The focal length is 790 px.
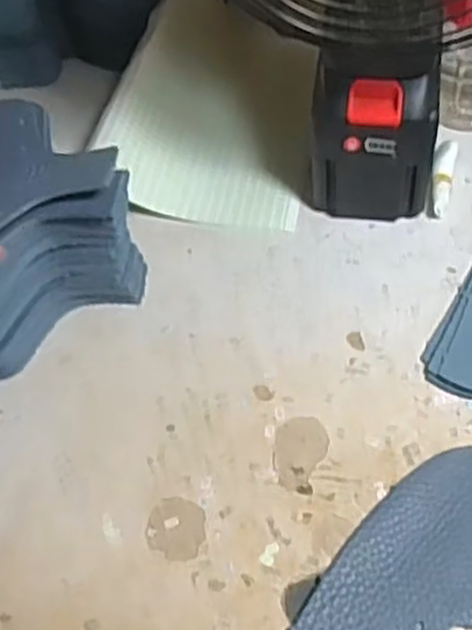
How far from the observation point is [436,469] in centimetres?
41.2

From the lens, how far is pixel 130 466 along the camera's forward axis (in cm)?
43.3

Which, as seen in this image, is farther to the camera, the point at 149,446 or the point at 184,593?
the point at 149,446

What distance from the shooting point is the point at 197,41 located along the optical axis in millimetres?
584

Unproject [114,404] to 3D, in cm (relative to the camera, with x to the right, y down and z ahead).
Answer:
(-6.9, 5.2, 45.7)

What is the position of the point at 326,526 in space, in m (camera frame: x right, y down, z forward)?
(0.047, 0.110, 0.401)

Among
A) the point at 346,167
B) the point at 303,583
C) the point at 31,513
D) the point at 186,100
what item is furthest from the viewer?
the point at 186,100

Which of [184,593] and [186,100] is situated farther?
[186,100]

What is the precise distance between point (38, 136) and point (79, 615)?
264mm

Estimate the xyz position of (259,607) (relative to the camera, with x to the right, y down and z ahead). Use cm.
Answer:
(1.2, 14.3, 38.0)

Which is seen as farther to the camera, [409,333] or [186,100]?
[186,100]

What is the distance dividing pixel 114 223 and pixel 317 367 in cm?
14.0

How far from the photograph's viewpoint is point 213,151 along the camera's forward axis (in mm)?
557

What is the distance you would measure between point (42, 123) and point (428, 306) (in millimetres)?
252

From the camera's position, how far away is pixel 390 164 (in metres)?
0.47

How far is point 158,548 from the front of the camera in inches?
15.89

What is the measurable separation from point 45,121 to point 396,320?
23.7 cm

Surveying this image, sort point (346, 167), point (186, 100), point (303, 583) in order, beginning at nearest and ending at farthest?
point (303, 583) < point (346, 167) < point (186, 100)

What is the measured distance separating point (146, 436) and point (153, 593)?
88 mm

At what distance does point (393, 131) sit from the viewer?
450mm

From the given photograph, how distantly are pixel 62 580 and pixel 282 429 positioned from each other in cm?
13.7

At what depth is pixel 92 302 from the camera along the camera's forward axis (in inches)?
19.28

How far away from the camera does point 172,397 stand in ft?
1.50
